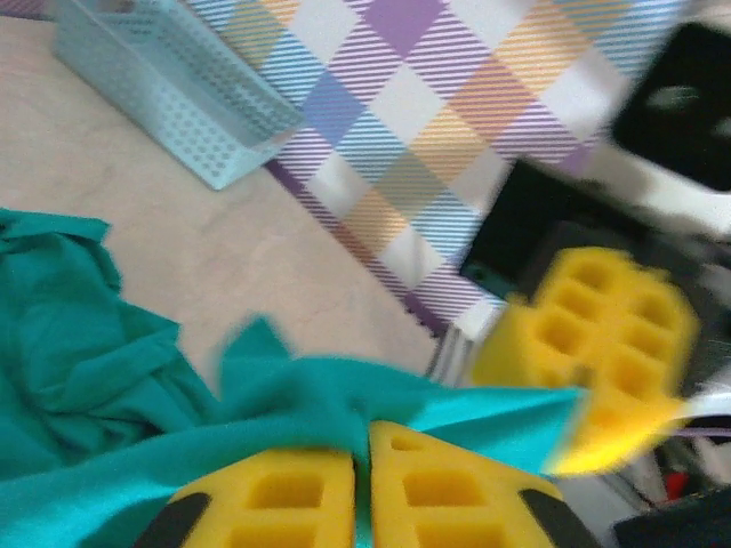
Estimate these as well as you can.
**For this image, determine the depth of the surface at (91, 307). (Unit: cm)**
~34.6cm

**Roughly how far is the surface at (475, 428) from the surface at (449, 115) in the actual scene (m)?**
~0.633m

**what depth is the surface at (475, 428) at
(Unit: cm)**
~10.1cm

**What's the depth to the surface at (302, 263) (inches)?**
~24.5in

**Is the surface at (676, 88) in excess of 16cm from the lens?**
no

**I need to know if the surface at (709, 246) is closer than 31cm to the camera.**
yes

